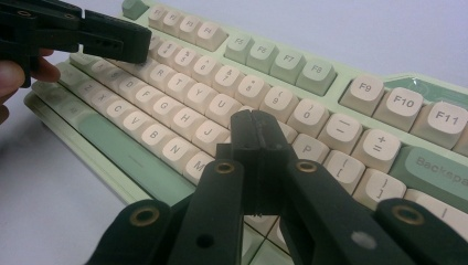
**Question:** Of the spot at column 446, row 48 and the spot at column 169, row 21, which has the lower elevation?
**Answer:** spot at column 446, row 48

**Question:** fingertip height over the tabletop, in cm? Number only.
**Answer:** 4.6

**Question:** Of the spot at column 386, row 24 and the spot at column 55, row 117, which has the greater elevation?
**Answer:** spot at column 55, row 117

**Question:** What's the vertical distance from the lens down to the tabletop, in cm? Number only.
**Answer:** 14.6

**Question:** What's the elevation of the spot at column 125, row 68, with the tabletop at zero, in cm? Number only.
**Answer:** 2.7

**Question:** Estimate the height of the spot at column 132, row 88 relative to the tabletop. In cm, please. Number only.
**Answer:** 3.0

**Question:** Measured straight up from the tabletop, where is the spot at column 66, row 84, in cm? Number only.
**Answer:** 2.7

